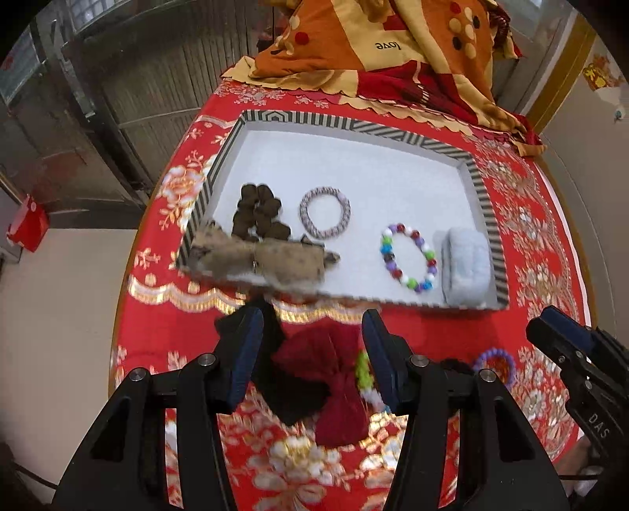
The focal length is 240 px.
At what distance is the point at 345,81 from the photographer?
0.345m

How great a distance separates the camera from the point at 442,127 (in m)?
0.355

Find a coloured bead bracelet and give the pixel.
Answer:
(408, 257)

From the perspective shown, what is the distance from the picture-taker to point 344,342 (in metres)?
0.170

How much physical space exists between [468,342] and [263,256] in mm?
227

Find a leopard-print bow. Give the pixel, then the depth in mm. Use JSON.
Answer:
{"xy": [267, 259], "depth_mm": 193}

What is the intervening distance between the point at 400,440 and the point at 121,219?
1.609m

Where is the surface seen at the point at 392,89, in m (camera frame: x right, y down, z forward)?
(0.150, -0.309, 0.352)

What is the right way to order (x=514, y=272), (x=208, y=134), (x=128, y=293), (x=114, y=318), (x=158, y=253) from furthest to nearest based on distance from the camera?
(x=114, y=318)
(x=208, y=134)
(x=514, y=272)
(x=158, y=253)
(x=128, y=293)

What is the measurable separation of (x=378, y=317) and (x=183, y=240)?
0.174 m

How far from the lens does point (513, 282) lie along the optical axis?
24.1 cm

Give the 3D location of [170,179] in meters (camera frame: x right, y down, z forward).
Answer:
(-0.171, -0.094, 0.248)

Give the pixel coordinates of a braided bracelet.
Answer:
[326,212]

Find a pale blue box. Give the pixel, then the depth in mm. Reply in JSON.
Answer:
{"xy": [466, 271], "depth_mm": 203}

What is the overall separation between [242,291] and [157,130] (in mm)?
930

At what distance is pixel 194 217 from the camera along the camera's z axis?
0.686 feet

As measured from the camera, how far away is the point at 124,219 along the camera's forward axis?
3.684ft

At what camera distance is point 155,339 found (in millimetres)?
189

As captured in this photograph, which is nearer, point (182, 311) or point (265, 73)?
point (182, 311)

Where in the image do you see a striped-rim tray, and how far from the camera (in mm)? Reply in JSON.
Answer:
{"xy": [481, 188], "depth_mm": 254}

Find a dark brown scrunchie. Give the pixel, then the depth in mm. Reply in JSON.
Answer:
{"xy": [257, 214], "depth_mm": 225}

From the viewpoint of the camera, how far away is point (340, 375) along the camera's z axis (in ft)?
0.546

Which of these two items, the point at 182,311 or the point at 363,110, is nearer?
the point at 182,311
